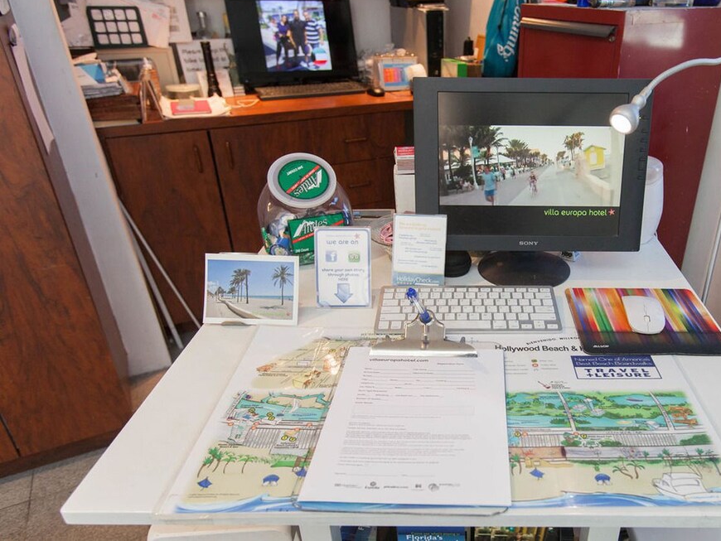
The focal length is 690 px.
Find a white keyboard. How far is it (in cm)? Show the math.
Location: (472, 307)
Edges: (378, 307), (557, 309)
Span in pixels = sqrt((557 - 378)^2 + (309 - 307)^2) = 179 px
Real span: about 28.0 cm
Distance from the camera = focal length * real span / span in pixels = 690 * 28.0 / 179 = 107.9 cm
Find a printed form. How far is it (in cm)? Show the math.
Location: (414, 433)
Edges: (315, 451), (505, 415)
Span in pixels = sqrt((505 - 315)^2 + (451 - 415)^2) = 193 px
Real span: about 23.6 cm
Distance from the camera = focal length * real span / span in pixels = 690 * 23.6 / 193 = 84.4 cm
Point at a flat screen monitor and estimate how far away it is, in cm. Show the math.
Location: (529, 169)
Edges: (415, 141), (642, 199)
Span in pixels = sqrt((642 - 415)^2 + (199 - 141)^2) = 234 px
Real span: about 37.7 cm
Distance from the camera = focal length * real span / span in pixels = 690 * 37.7 / 234 = 111.2 cm
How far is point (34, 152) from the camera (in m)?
1.376
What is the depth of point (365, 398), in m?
0.900
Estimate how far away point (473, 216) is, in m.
1.145
